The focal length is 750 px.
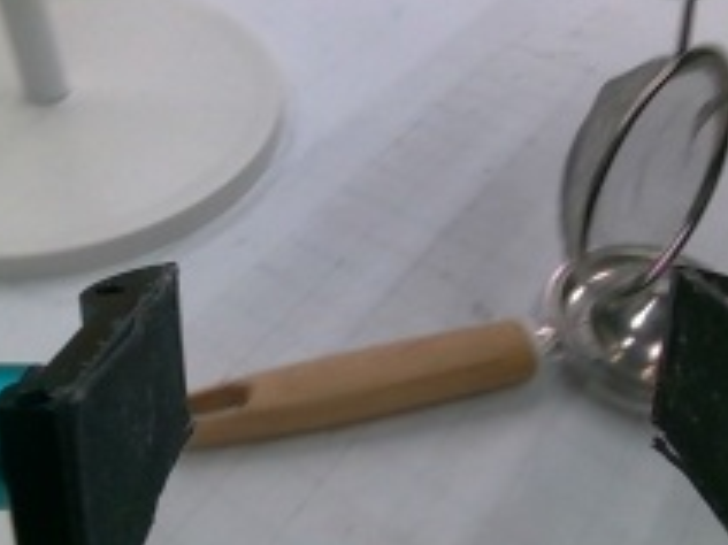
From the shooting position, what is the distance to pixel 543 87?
15.05 inches

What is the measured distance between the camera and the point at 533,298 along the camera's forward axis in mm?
280

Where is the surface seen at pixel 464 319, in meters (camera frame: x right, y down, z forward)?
(0.036, 0.017, 0.270)

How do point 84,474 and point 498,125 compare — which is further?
point 498,125

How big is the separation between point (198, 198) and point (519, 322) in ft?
0.429

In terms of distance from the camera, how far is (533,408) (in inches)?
9.67

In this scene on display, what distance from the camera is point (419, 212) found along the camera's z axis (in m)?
0.309

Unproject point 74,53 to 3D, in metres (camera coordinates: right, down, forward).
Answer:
(-0.138, -0.104, 0.354)

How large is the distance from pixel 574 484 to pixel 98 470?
182 mm

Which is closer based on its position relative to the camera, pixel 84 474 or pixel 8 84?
pixel 84 474

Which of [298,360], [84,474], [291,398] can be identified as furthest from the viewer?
[298,360]

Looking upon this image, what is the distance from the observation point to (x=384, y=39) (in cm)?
40.6

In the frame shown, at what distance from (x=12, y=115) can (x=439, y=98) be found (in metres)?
0.196

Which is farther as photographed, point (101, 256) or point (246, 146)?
point (246, 146)

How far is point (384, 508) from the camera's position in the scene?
218 mm

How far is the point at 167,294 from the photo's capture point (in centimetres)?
10.3

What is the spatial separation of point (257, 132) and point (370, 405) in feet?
0.472

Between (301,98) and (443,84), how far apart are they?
73mm

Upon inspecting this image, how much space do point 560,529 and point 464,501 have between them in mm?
29

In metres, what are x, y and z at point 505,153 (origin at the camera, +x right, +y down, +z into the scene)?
(0.064, -0.054, 0.341)

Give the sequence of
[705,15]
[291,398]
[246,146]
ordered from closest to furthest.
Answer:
[291,398]
[246,146]
[705,15]

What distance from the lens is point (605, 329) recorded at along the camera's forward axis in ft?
0.849

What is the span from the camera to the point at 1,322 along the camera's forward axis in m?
0.254
